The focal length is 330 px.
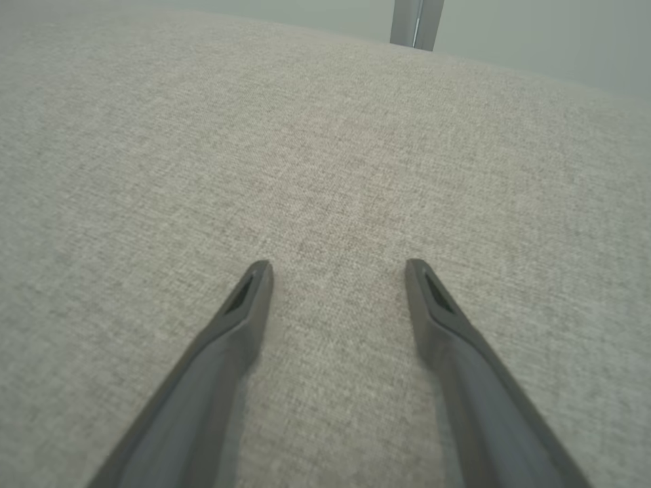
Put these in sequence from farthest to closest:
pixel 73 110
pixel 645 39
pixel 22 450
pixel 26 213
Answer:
pixel 645 39 → pixel 73 110 → pixel 26 213 → pixel 22 450

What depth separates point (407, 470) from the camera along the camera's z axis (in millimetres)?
72

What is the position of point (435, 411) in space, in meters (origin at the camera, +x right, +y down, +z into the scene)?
(0.026, 0.040, 0.079)

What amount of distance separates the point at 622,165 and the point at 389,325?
13.8 cm

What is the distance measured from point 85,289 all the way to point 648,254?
18.5 cm

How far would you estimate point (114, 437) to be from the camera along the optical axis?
0.243 feet

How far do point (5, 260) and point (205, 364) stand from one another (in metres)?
0.087

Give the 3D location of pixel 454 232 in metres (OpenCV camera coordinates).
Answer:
(0.044, -0.004, 0.113)

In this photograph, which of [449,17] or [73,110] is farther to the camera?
[449,17]

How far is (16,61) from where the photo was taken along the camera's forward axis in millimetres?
195

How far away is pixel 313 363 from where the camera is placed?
86mm

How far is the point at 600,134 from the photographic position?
158 millimetres

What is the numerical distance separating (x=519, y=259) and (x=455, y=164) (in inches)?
1.93

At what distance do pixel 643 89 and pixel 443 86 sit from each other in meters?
0.416

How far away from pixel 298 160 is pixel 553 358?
0.108 m

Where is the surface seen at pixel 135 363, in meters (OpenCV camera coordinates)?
(-0.049, 0.031, 0.085)

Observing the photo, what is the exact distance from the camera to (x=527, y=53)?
0.447m

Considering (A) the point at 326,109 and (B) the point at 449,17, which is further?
(B) the point at 449,17

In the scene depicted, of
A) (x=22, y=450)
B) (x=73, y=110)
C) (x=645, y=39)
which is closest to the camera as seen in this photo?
(x=22, y=450)

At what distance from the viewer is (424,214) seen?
118 mm

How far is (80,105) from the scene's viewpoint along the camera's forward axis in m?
0.159

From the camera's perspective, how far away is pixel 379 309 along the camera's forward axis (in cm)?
9.5

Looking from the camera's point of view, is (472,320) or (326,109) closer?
(472,320)
